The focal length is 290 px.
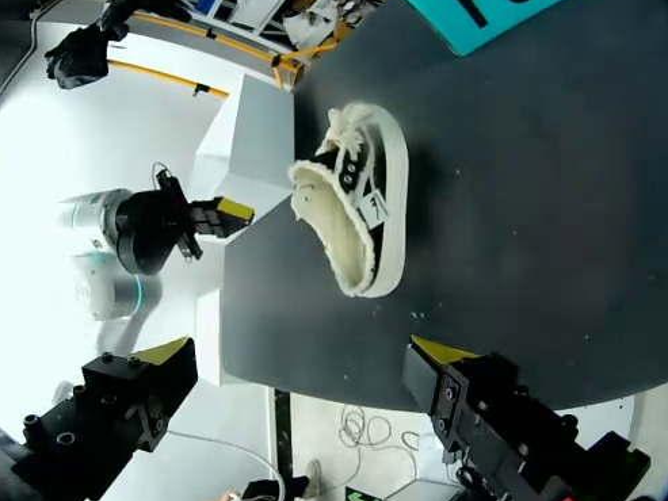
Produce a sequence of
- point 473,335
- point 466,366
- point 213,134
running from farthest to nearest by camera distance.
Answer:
point 213,134, point 473,335, point 466,366

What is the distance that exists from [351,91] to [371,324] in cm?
38.9

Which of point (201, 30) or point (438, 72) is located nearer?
point (438, 72)

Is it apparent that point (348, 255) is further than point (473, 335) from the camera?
Yes

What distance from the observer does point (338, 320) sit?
1.306 feet

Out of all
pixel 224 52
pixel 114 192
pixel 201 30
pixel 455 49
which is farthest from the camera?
pixel 224 52

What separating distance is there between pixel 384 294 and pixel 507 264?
0.152m

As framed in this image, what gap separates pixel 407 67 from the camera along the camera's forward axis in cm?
35.6

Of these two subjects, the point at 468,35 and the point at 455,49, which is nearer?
the point at 468,35

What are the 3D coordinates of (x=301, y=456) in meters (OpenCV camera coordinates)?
(-0.171, 1.353, 1.511)

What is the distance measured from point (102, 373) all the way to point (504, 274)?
0.936 ft

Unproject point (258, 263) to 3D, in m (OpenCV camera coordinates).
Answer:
(-0.170, 0.029, 0.628)

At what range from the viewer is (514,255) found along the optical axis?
227mm

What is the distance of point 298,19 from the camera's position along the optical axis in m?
1.844

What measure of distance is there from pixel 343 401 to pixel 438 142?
35.6 centimetres

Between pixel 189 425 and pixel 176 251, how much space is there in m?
1.076

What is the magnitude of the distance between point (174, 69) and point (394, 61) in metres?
1.945

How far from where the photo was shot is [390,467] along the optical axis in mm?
1035

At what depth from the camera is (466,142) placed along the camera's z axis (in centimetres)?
27.9

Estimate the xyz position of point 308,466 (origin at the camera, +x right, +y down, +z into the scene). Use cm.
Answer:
(-12.1, 138.4, 144.7)

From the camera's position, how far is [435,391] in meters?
0.077

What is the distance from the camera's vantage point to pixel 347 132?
0.333 m

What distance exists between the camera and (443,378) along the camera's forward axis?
0.242 ft
